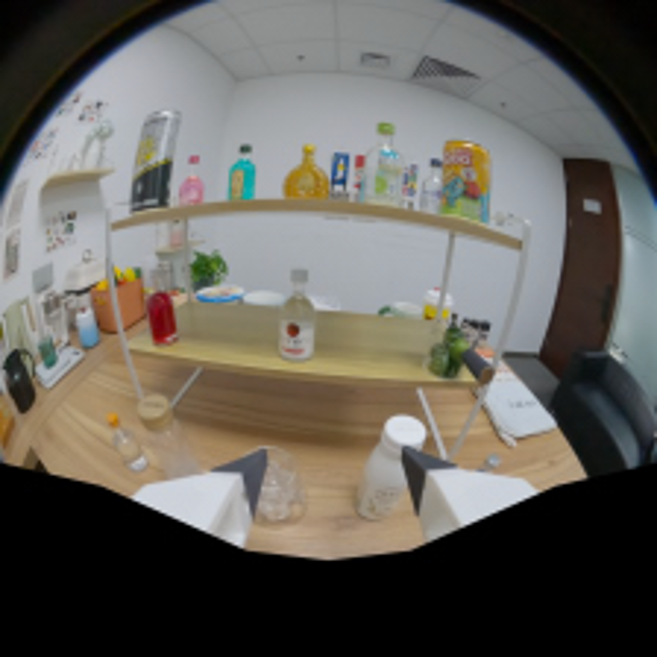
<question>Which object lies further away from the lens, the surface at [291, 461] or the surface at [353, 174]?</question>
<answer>surface at [353, 174]</answer>
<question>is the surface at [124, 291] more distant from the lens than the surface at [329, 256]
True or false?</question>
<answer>False</answer>
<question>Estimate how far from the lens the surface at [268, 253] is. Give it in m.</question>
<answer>2.02</answer>
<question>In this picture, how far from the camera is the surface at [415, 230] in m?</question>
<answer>1.88</answer>
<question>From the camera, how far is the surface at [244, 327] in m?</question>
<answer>0.36</answer>
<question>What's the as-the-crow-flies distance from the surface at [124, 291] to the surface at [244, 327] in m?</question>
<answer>0.57</answer>
